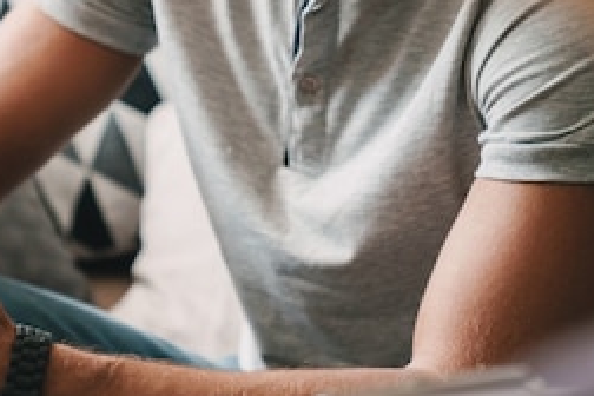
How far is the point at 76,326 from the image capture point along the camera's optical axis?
149 cm

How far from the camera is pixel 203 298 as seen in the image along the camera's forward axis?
5.93 ft

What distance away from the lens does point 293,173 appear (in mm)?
1464

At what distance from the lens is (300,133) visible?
1444mm

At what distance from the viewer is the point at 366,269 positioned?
1412 millimetres

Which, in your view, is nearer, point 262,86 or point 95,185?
point 262,86

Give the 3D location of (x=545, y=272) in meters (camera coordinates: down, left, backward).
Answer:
(0.05, -0.16, -1.25)

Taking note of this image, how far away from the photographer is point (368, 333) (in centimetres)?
145

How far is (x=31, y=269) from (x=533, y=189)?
2.46 feet

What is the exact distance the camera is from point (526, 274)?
125cm

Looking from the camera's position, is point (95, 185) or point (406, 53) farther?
point (95, 185)

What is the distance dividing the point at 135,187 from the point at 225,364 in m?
0.45

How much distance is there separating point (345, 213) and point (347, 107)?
0.08m

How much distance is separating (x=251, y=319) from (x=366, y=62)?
0.82 feet

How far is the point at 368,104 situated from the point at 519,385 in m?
0.75

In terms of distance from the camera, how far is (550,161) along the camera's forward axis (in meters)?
1.25

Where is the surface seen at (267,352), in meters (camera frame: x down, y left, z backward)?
(0.13, 0.02, -1.52)

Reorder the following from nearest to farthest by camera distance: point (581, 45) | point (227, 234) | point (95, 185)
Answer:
1. point (581, 45)
2. point (227, 234)
3. point (95, 185)

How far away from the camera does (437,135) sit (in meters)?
1.36

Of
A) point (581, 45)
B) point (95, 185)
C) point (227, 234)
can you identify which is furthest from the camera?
point (95, 185)

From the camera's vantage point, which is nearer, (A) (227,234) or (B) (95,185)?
(A) (227,234)

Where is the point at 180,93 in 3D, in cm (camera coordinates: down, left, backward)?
(-9, 10, -153)

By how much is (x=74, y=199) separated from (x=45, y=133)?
42 cm
